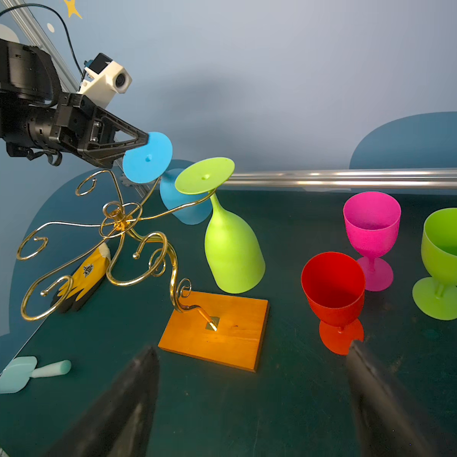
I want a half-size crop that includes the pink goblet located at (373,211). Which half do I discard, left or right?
Left.
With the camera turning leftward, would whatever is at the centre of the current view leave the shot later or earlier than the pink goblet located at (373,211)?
Later.
